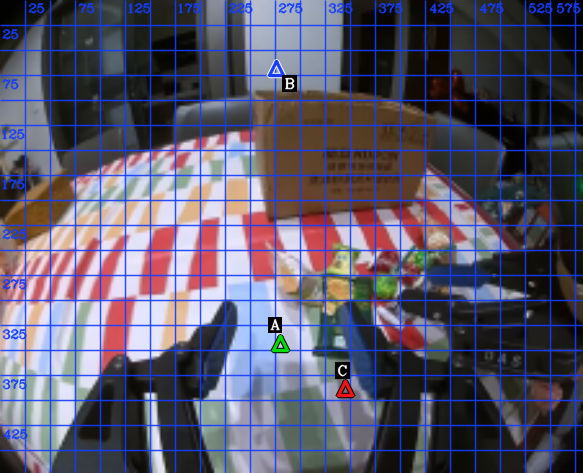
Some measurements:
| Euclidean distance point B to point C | 145.6 centimeters |
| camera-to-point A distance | 16.9 centimeters |
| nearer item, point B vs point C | Point C |
